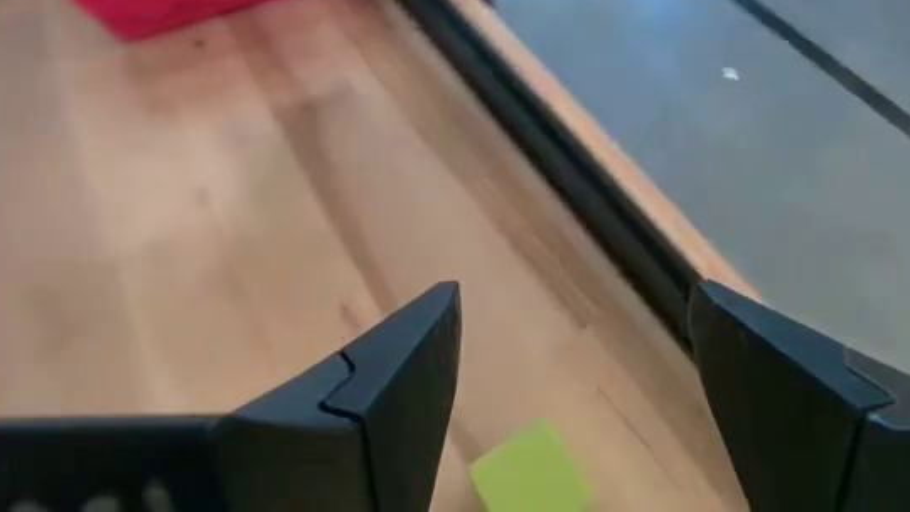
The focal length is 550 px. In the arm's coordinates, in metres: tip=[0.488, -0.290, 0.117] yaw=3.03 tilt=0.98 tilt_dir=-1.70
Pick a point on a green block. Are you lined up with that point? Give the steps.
Green block: at (531, 470)
Spot straight below the gripper: (554, 422)
Gap right in the picture: about -0.008 m
Gap up in the picture: about -0.015 m
Picture right, in the arm's axes = (cos(yaw), sin(yaw)) = (cos(3.03), sin(3.03)) = (-0.994, 0.111)
Picture up, in the arm's axes = (-sin(yaw), cos(yaw)) = (-0.111, -0.994)
Move = gap right * picture right + gap up * picture up = -0.008 * (-0.994, 0.111) + (-0.015) * (-0.111, -0.994) = (0.010, 0.014) m
Goal = tip + move = (0.488, -0.290) + (0.010, 0.014) = (0.498, -0.276) m
Distance to move = sqrt(0.010^2 + 0.014^2) = 0.017 m
Lined up (within 0.02 m)? 0.017 < 0.02, so yes
